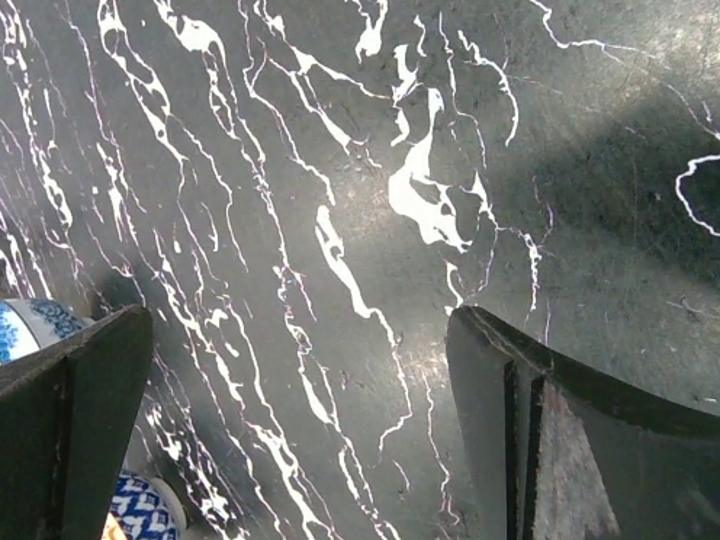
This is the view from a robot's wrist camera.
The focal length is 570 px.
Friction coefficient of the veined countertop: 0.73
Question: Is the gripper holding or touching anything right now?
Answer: No, there is nothing between its fingers.

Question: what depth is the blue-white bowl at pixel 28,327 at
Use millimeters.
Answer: 364 mm

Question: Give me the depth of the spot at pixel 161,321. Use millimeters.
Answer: 368 mm

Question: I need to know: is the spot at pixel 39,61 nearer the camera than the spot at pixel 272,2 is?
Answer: no

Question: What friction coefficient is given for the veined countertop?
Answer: It is 0.73.

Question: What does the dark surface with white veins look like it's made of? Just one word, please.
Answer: Marble

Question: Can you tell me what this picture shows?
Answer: A gripper's two dark fingers reach over a dark, white-veined surface, with parts of two blue-and-white patterned objects at the left edge.

